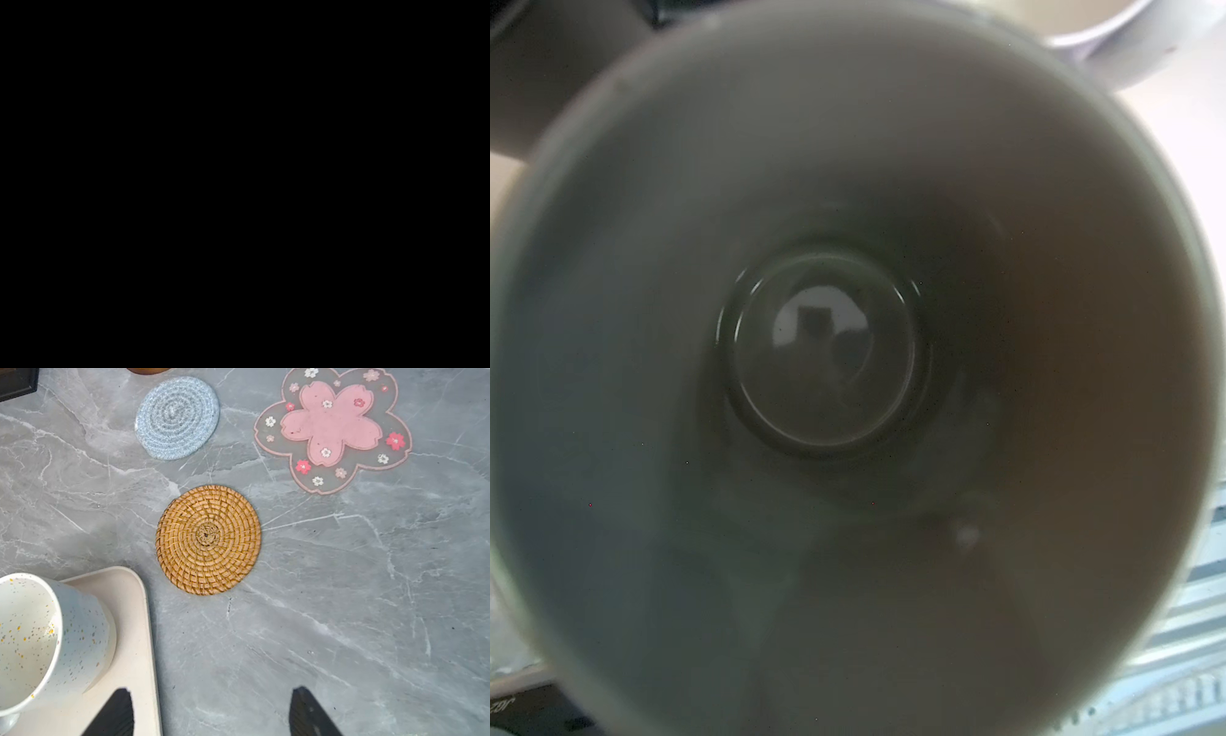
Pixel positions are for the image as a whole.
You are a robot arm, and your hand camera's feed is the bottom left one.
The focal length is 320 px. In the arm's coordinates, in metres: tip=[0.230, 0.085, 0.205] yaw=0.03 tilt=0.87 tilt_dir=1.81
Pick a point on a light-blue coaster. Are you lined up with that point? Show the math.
Light-blue coaster: at (177, 418)
Going straight down, the gripper lands at: (261, 672)
Offset right in the picture ≈ -0.081 m
Offset up in the picture ≈ 0.257 m
Picture right, in the arm's axes = (cos(yaw), sin(yaw)) = (cos(0.03), sin(0.03)) = (1.000, 0.030)
Picture up, in the arm's axes = (-sin(yaw), cos(yaw)) = (-0.030, 1.000)
Move = offset right · picture right + offset up · picture up = -0.081 · (1.000, 0.030) + 0.257 · (-0.030, 1.000) = (-0.089, 0.255) m
Goal = tip + move = (0.230, 0.085) + (-0.089, 0.255) = (0.141, 0.340) m
Distance to move = √((-0.089)² + 0.255²) = 0.270 m
Lined up (within 0.02 m)? 0.270 ≥ 0.02, so no
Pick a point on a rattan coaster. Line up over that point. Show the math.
Rattan coaster: at (208, 539)
Going straight down, the gripper lands at: (261, 672)
Offset right in the picture ≈ -0.045 m
Offset up in the picture ≈ 0.114 m
Picture right, in the arm's axes = (cos(yaw), sin(yaw)) = (cos(0.03), sin(0.03)) = (1.000, 0.030)
Picture up, in the arm's axes = (-sin(yaw), cos(yaw)) = (-0.030, 1.000)
Move = offset right · picture right + offset up · picture up = -0.045 · (1.000, 0.030) + 0.114 · (-0.030, 1.000) = (-0.048, 0.113) m
Goal = tip + move = (0.230, 0.085) + (-0.048, 0.113) = (0.182, 0.198) m
Distance to move = √((-0.048)² + 0.113²) = 0.123 m
Lined up before moving (within 0.02 m)? 0.123 ≥ 0.02, so no
